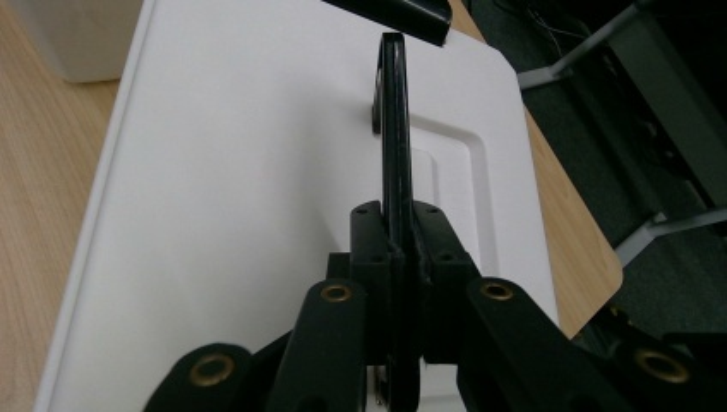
The spot at <690, 193> sits 176.2 centimeters from the camera.
Of the spot at <551, 100> and the spot at <55, 237>, the lower depth value goes to the spot at <55, 237>.
Checking the spot at <54, 184> against the spot at <635, 78>, the farther from the camera turns out to be the spot at <635, 78>.
The camera's distance to the spot at <338, 268> comes out to 9.0 centimeters.
Measured from the camera, the spot at <580, 308> is 36.5 centimeters away.
